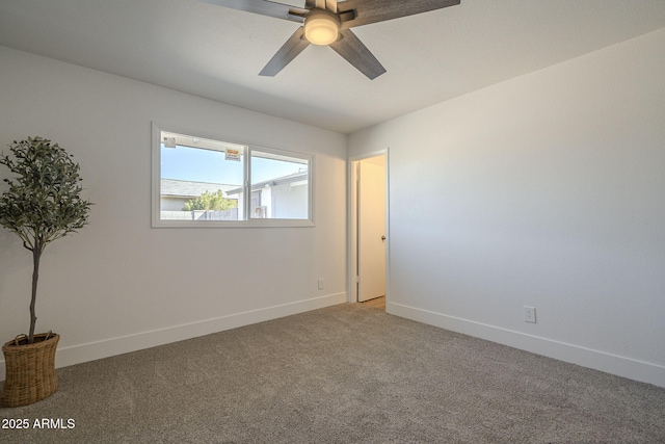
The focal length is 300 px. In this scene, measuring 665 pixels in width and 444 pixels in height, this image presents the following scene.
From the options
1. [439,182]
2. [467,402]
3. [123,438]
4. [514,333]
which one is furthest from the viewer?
[439,182]

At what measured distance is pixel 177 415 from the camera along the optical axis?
1.77 meters

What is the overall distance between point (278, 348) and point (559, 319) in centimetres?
243

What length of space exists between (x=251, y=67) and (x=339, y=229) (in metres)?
2.43

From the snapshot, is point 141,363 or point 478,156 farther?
point 478,156

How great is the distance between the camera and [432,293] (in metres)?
3.35

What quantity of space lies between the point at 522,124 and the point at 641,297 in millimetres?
1618

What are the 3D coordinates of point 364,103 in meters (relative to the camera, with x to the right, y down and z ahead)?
(0.35, -1.31, 3.27)

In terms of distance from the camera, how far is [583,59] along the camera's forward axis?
2.36 m

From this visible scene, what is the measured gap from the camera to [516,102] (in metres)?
2.72

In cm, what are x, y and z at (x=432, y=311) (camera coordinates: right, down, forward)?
(113, 101, 335)

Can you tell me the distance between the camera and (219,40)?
2145 millimetres

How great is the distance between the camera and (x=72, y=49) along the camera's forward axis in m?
2.26

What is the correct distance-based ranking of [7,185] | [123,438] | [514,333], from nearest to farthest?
[123,438] < [7,185] < [514,333]

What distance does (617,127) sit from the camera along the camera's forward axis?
2232 mm

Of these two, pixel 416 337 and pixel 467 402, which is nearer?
pixel 467 402

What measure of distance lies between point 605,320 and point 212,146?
12.8 ft

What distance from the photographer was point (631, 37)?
7.04ft

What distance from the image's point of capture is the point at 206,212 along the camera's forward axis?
3.20 m

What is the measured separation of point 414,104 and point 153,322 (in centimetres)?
350

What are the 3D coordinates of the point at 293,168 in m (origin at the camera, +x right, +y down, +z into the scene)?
(-0.52, -0.71, 3.97)

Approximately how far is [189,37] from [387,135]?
8.07 ft

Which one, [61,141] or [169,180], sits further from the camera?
[169,180]
